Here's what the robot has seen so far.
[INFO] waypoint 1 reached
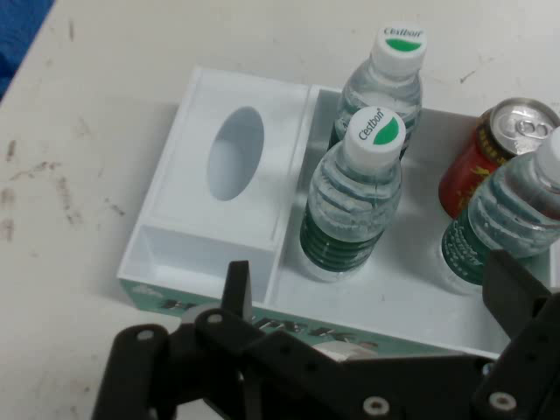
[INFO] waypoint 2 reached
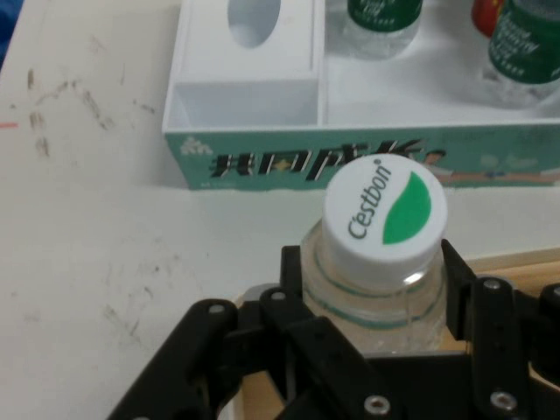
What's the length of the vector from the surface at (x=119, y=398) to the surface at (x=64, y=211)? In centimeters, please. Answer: 15.3 cm
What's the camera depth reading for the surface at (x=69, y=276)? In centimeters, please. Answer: 38.9 cm
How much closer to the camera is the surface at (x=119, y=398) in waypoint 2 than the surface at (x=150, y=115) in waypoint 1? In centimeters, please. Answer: 16.9 cm
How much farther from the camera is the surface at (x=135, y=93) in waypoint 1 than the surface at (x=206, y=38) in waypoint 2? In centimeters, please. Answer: 14.9 cm
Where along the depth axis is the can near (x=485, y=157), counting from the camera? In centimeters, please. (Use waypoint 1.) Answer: 38.6 cm
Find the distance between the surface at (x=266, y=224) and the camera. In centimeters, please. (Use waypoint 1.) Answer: 38.2 cm
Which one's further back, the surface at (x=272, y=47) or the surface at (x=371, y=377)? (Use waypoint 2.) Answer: the surface at (x=272, y=47)
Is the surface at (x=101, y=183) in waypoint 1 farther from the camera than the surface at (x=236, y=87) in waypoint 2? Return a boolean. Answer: true
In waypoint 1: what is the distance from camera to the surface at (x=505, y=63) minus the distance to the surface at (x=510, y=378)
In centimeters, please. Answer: 46.5 cm
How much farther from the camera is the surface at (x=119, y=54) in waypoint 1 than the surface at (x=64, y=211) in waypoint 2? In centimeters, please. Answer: 13.6 cm
